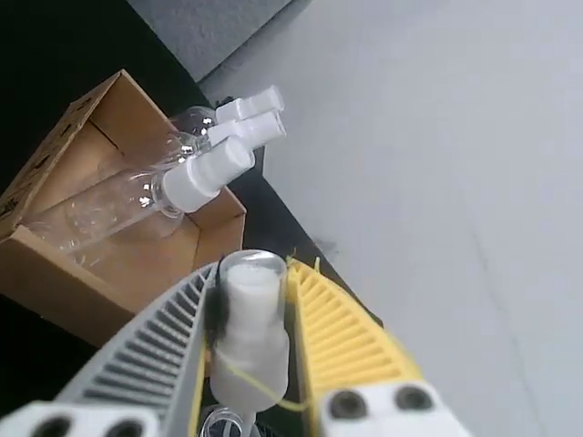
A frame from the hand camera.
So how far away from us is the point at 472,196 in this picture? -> Somewhere near 90.1 cm.
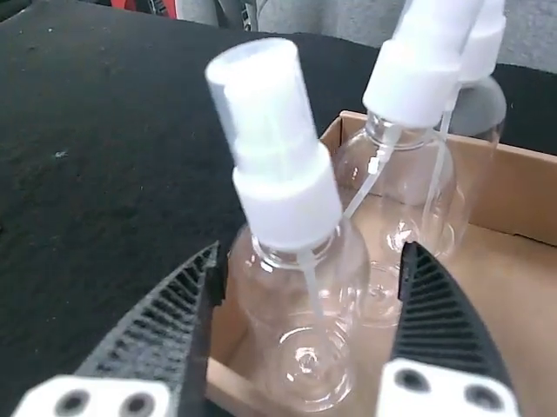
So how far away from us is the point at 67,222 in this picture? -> Somewhere near 26.2 cm.
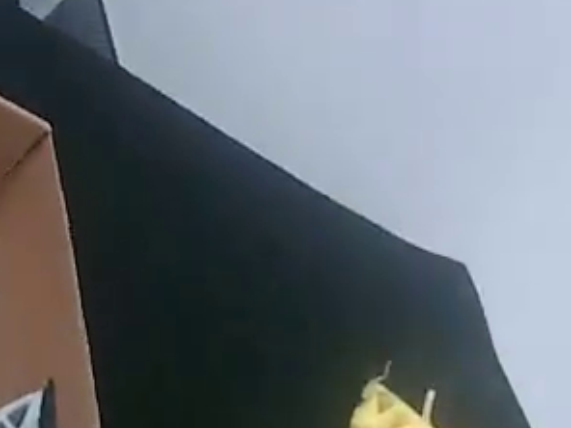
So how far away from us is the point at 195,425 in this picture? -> Somewhere near 39.3 cm.
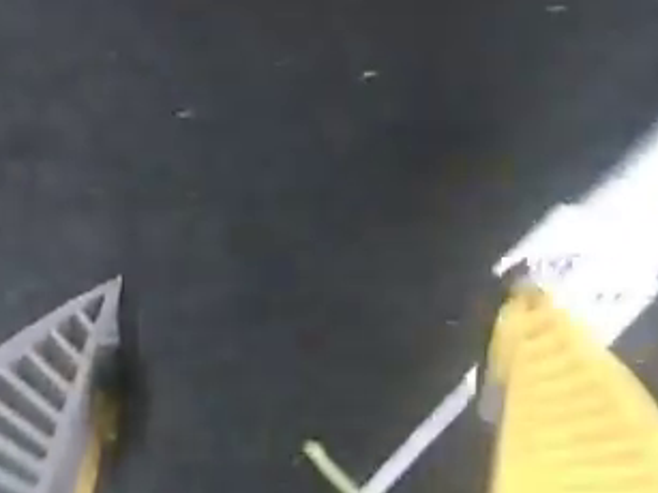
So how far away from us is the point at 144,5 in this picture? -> Somewhere near 17.4 cm.
